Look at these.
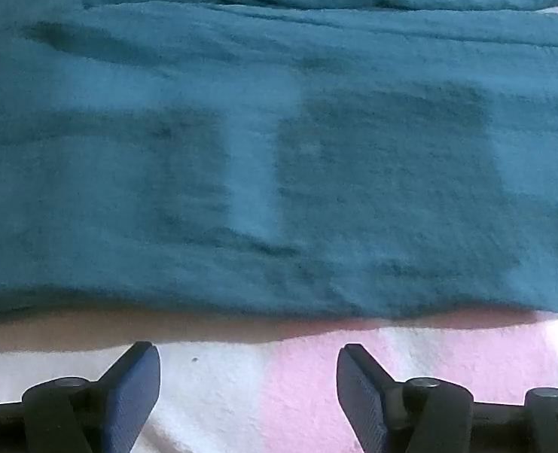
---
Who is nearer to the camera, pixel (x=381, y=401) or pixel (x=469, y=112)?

Pixel (x=381, y=401).

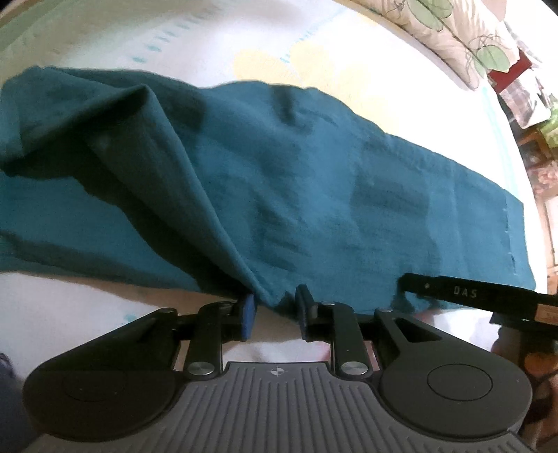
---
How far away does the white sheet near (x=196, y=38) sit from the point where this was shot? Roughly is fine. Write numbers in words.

Twenty-three centimetres.

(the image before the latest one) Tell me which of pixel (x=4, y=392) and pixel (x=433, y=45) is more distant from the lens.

Pixel (x=433, y=45).

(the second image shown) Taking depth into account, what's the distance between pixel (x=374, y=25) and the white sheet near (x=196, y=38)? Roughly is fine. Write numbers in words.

Forty-seven centimetres.

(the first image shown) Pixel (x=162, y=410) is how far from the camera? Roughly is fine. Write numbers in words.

Twenty-one centimetres.

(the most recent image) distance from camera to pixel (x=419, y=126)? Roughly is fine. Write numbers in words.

Thirty centimetres.

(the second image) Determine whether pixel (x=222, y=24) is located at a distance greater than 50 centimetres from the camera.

No.

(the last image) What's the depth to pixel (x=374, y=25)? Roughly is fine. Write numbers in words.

Forty-three centimetres.

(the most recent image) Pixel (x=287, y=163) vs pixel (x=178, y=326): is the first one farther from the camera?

Yes.

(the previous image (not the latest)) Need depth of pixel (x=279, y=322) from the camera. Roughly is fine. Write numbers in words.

Twenty-two centimetres.

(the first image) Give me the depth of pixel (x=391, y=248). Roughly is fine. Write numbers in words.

Twenty-four centimetres.

